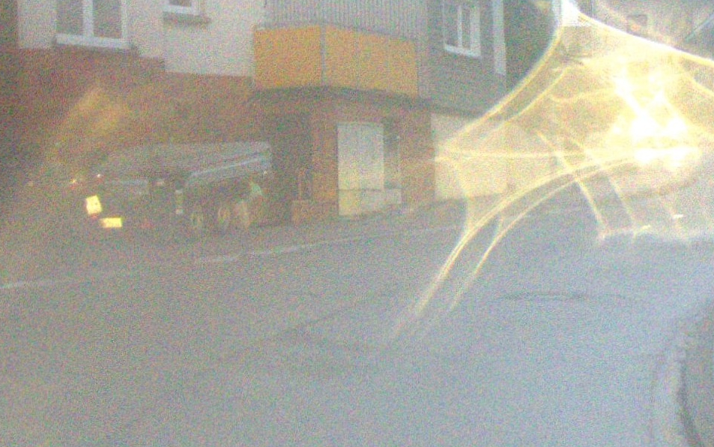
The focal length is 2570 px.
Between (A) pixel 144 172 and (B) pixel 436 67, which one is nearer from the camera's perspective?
(A) pixel 144 172

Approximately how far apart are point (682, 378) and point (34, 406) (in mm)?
4265

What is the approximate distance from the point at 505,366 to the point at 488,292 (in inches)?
226

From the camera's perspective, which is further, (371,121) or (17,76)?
(371,121)

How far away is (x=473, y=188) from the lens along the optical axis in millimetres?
43758

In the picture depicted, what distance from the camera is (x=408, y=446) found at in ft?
39.4

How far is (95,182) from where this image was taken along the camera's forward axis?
29647 mm

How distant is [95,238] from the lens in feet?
97.3

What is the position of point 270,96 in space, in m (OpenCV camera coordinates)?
(-1.31, -1.92, 39.08)

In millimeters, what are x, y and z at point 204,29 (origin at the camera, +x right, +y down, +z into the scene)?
(-2257, -2851, 37997)

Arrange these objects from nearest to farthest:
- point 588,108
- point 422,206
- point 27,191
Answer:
point 27,191 < point 422,206 < point 588,108

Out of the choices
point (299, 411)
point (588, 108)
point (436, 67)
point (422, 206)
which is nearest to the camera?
point (299, 411)

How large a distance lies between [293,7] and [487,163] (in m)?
4.34

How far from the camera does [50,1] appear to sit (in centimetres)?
3299

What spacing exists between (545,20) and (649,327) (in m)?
41.0

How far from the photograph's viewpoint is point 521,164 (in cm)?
4651

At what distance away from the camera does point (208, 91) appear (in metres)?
38.0

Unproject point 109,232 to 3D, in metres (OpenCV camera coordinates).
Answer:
(-2.86, 0.10, 29.69)

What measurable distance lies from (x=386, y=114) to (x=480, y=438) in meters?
27.2

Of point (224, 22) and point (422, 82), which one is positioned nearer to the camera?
point (224, 22)

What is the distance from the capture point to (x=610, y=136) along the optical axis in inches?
2212

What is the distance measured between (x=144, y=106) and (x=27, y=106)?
2058mm

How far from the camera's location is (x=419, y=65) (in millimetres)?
41619
